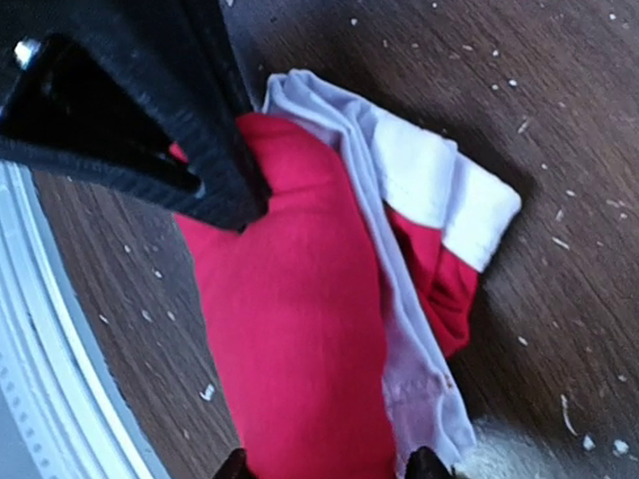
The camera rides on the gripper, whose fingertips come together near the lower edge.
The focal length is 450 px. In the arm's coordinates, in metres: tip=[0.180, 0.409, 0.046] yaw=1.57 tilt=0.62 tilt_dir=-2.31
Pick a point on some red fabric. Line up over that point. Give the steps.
Red fabric: pixel (288, 286)
Spot straight below the gripper: (331, 470)
Offset right in the picture ~ -0.006 m
Offset up in the picture ~ 0.043 m
Picture right, in the arm's axes = (cos(yaw), sin(yaw)) = (cos(1.57), sin(1.57)) = (0.001, 1.000)
Picture up, in the arm's axes = (-sin(yaw), cos(yaw)) = (-1.000, 0.001)
Move = offset right * picture right + offset up * picture up = -0.006 * (0.001, 1.000) + 0.043 * (-1.000, 0.001) = (-0.043, -0.006) m
Goal = tip + move = (0.180, 0.409) + (-0.043, -0.006) = (0.137, 0.403) m
Distance to move = sqrt((-0.043)**2 + (-0.006)**2) = 0.043 m
Lined up before moving (within 0.02 m)? 0.043 >= 0.02, so no
